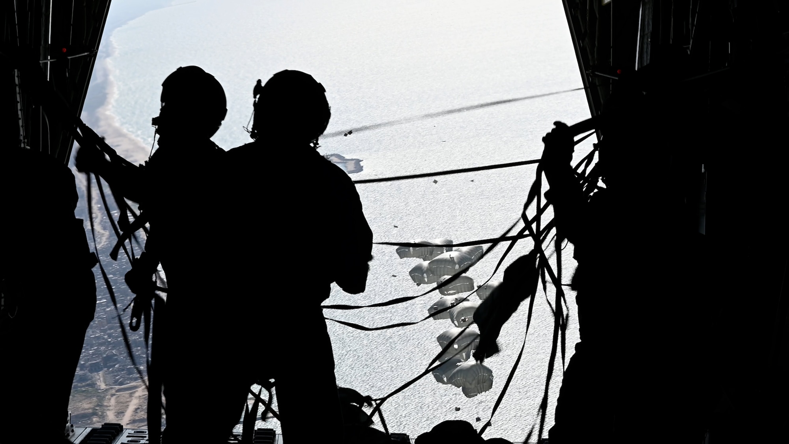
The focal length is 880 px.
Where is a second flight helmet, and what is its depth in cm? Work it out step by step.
Position in the image: (291, 108)
Endpoints: (254, 119), (325, 98)
Span in the image = √((325 - 254)² + (119 - 98)²) = 74 px
Physical span ≈ 25.3 cm
Depth = focal length × physical span / span in the image = 880 × 25.3 / 74 = 300.9 cm
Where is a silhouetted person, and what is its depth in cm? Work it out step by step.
Position in the image: (636, 275)
Endpoints: (632, 439), (645, 70)
Span in the image = √((645 - 632)² + (439 - 70)²) = 369 px
Physical span ≈ 140.1 cm
Depth = focal length × physical span / span in the image = 880 × 140.1 / 369 = 334.1 cm
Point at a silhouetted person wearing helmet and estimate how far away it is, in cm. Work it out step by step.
Position in the image: (184, 250)
Endpoints: (169, 76), (203, 439)
Span in the image = √((203 - 169)² + (439 - 76)²) = 365 px
Physical span ≈ 126.7 cm
Depth = focal length × physical span / span in the image = 880 × 126.7 / 365 = 305.5 cm
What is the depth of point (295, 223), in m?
2.984
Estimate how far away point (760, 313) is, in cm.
335.6
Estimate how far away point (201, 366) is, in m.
3.027
